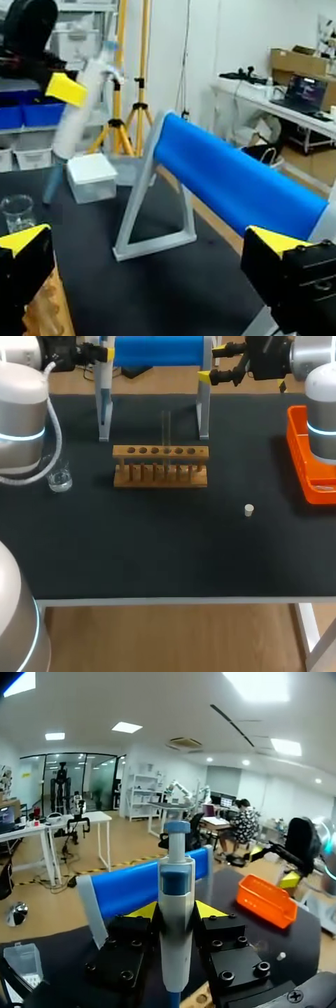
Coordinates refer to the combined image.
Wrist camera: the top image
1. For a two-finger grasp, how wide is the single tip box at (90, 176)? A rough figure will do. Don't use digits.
twelve centimetres
